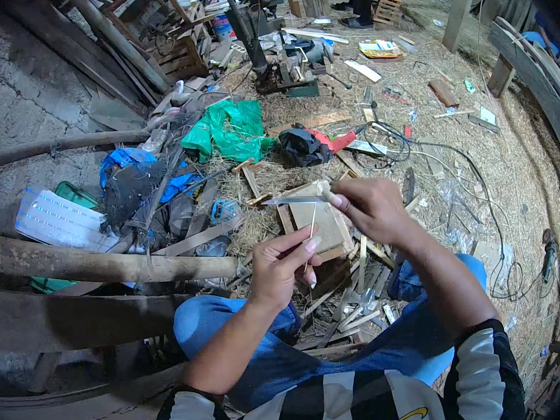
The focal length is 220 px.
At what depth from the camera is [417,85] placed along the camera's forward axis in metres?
0.96

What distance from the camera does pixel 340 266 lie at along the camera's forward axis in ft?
2.65

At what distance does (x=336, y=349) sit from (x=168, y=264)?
1.901 feet

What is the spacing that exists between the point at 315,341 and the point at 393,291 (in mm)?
358

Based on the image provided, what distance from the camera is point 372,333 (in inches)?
28.36

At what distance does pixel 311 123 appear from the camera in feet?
3.14

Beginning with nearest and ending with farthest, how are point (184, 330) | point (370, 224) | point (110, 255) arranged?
1. point (370, 224)
2. point (184, 330)
3. point (110, 255)

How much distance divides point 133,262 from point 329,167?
79.8 cm

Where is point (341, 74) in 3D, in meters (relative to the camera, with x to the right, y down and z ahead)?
(0.355, -0.767, 1.057)

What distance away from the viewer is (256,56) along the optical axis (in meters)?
0.80

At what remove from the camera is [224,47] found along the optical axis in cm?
130.8

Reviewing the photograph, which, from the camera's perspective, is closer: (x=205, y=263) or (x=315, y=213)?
(x=315, y=213)

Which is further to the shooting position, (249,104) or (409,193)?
(249,104)

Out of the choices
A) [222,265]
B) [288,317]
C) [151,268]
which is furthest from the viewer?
[222,265]

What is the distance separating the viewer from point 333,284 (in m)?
0.81

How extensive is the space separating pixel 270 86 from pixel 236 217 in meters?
0.66

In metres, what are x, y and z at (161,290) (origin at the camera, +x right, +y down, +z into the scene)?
(-0.540, 0.366, 0.872)

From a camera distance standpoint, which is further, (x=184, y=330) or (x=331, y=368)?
(x=331, y=368)

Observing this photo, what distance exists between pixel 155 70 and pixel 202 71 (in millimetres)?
350

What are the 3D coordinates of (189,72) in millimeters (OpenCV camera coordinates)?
(-603, -957, 1226)

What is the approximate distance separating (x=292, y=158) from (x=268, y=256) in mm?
582

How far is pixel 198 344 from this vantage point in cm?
35.8

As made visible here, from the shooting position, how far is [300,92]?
968mm
